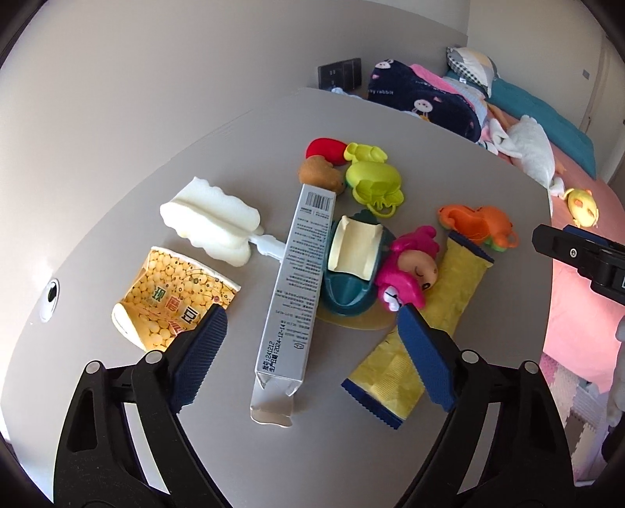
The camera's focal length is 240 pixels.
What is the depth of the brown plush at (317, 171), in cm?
21.9
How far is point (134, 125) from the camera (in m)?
0.217
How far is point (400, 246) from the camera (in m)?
0.147
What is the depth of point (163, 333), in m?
0.124
